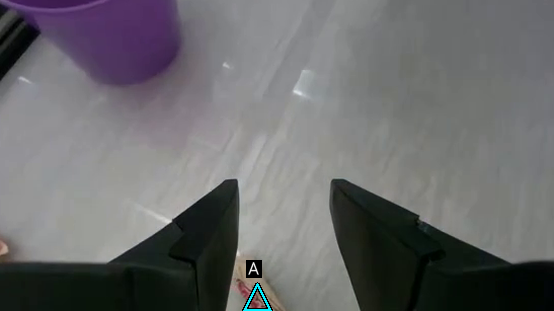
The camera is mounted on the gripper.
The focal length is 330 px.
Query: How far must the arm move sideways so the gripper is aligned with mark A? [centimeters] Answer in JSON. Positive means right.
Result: {"right_cm": -0.8}
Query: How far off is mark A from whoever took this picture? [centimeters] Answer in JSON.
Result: {"value_cm": 24.2}
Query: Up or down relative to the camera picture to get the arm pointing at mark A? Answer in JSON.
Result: {"value": "down"}
